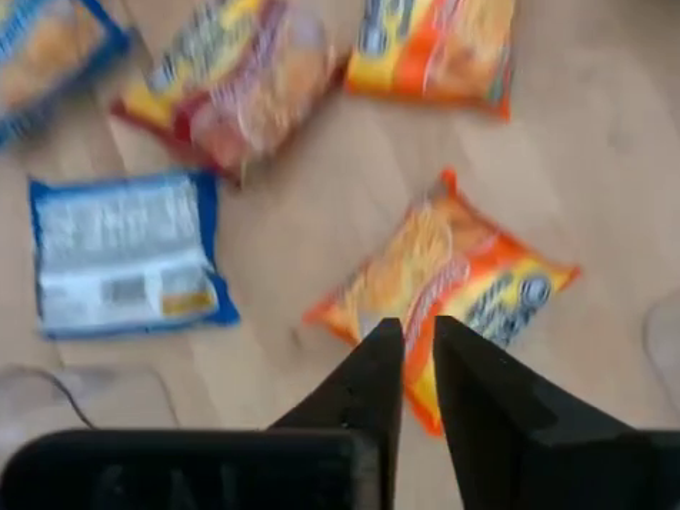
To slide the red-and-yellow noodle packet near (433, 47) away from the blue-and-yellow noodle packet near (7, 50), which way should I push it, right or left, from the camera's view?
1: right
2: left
1
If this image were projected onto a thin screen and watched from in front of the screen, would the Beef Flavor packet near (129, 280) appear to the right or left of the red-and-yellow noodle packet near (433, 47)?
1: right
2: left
2
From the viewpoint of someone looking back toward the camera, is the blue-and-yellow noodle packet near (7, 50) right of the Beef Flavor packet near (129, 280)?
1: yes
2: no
1
